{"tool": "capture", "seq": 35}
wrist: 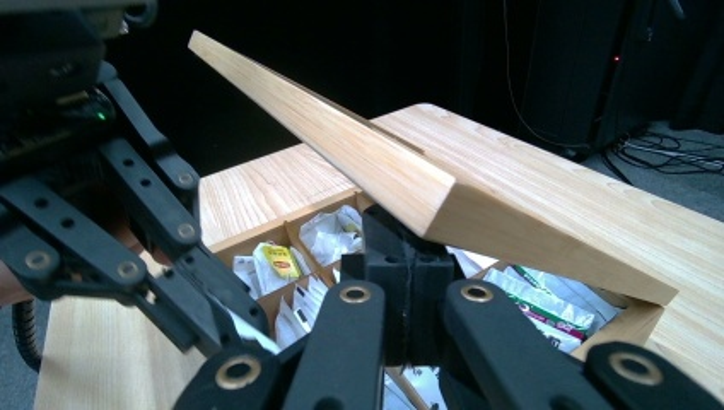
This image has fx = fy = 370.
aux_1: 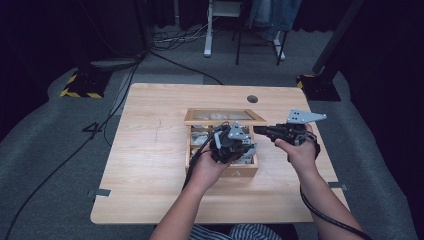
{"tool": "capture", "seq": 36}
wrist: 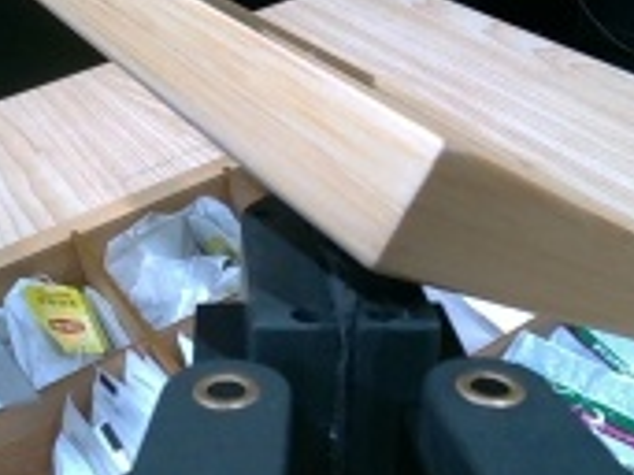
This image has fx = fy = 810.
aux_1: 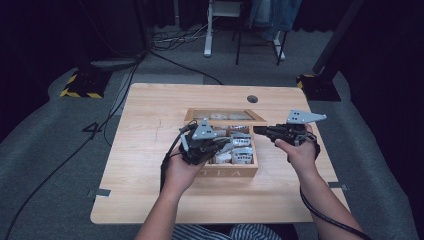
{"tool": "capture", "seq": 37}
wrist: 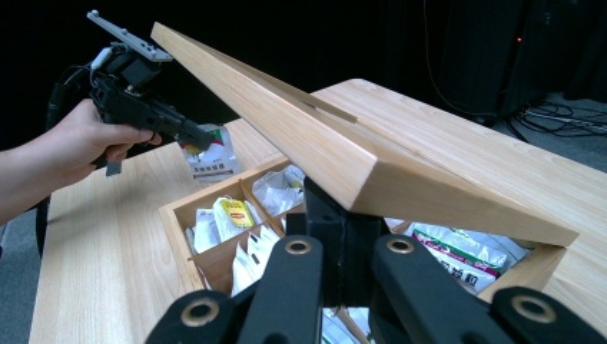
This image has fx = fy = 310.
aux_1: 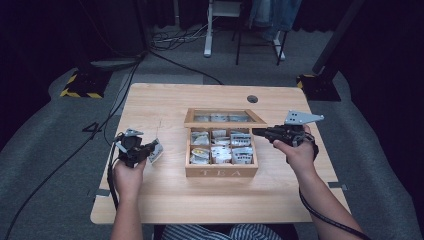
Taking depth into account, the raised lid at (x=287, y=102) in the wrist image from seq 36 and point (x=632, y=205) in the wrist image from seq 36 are 15.1 in apart.
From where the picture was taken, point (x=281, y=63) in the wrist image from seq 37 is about 42.5 in away.
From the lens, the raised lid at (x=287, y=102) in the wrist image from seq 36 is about 3.0 in away.
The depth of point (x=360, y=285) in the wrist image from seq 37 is 3.0 in.
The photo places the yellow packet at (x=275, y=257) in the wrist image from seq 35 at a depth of 11.5 in.
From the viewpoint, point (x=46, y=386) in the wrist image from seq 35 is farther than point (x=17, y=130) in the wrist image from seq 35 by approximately 7.1 in.
